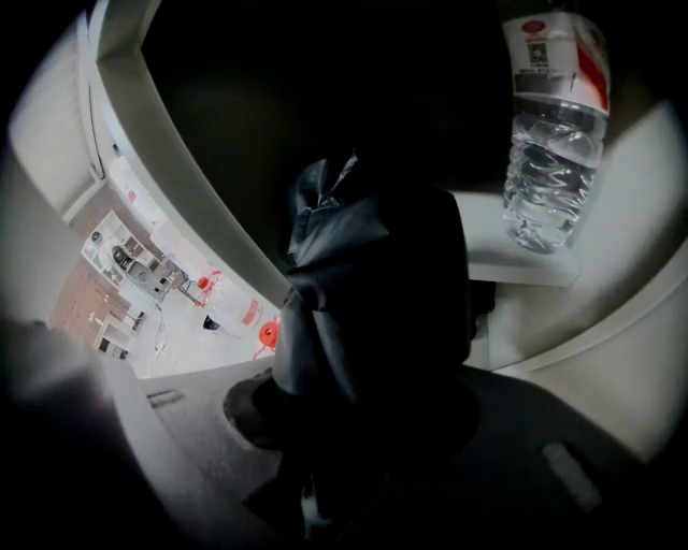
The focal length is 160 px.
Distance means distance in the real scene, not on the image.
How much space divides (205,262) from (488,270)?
128.1 centimetres

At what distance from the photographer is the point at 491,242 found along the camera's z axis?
0.341ft

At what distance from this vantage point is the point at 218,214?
0.276 ft

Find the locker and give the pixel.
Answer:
(162, 160)

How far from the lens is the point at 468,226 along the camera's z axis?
0.395 feet

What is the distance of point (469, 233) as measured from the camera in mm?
116

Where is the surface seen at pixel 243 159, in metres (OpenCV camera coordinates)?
(-0.089, -0.099, 0.112)

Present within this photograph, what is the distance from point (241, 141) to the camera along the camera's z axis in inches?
4.09

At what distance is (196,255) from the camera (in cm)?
83.2

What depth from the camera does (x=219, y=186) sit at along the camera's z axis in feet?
0.329

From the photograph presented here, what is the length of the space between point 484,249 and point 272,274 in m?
0.173

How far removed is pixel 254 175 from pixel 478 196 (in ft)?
0.742

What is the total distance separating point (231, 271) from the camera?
10.5 centimetres

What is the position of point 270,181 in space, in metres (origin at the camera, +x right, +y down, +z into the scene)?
(-0.074, -0.090, 0.140)

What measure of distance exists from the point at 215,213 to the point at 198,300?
93.5 centimetres
